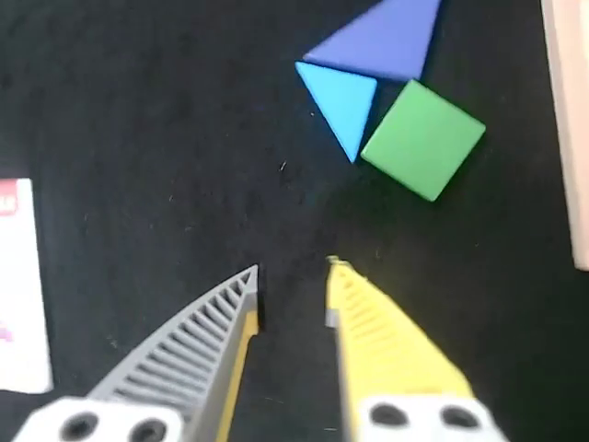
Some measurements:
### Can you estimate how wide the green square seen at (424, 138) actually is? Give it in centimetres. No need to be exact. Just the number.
3

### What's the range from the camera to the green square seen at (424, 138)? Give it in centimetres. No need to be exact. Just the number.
16

